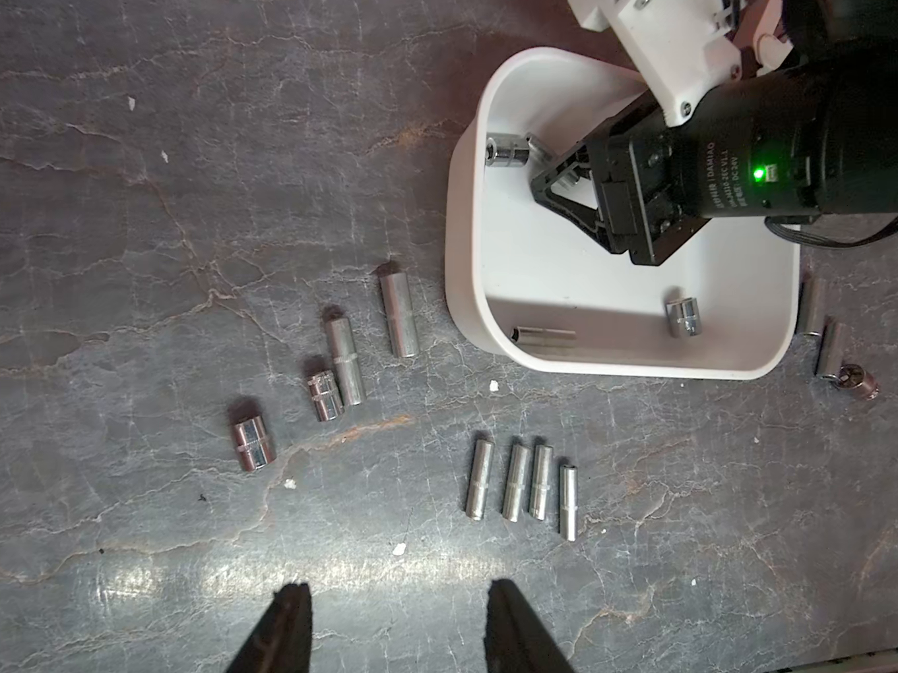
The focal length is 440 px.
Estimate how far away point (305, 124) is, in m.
0.263
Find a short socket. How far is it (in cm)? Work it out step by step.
Pixel: (254, 443)
Opposite edges: (245, 419), (261, 467)
Apparent size = √((261 - 245)² + (467 - 419)²) = 51 px
Real size ≈ 2.6 cm
Distance from the camera = focal length × real size / apparent size = 440 × 2.6 / 51 = 22.4 cm
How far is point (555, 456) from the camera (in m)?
0.316
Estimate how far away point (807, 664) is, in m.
0.400
